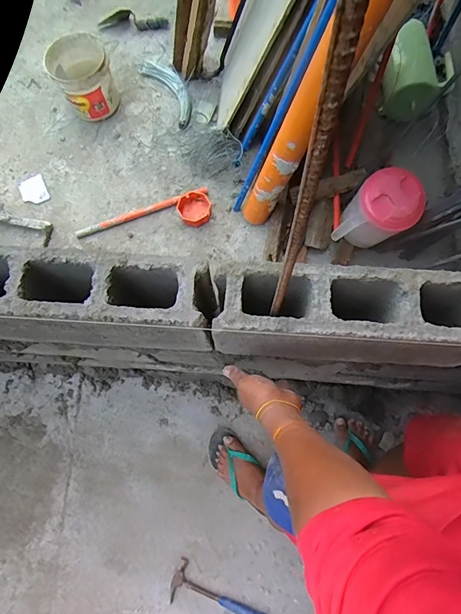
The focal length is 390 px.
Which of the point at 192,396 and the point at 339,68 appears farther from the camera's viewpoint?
the point at 192,396

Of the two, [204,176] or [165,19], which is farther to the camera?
[165,19]

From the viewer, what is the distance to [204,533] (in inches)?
42.44

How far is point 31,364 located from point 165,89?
1.100 metres

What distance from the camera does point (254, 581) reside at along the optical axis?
104.0 cm

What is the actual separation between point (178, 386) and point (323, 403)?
432 millimetres

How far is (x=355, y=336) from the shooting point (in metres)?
0.487

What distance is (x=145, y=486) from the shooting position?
110.7cm

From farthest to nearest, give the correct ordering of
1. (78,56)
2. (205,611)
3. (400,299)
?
(78,56) → (205,611) → (400,299)

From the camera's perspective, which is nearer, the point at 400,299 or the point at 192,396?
the point at 400,299

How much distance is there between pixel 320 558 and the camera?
10.85 inches

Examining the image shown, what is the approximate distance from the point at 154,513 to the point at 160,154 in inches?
46.02

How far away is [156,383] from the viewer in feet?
3.859

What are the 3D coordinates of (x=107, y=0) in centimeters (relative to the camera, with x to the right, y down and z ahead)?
(-53.0, -131.5, 167.6)

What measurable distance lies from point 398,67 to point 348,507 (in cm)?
135.1

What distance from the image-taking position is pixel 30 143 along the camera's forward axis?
4.659ft

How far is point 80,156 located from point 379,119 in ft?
3.463

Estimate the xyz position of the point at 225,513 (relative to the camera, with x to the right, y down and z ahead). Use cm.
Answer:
(-1.5, 57.7, 109.1)

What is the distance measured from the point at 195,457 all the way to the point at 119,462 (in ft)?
0.713

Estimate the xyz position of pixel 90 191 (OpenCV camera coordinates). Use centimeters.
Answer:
(-49.2, -40.6, 136.7)

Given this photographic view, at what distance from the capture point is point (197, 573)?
3.438 ft

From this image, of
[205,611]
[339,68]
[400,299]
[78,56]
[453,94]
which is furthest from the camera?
[78,56]

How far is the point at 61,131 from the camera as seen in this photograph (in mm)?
1439
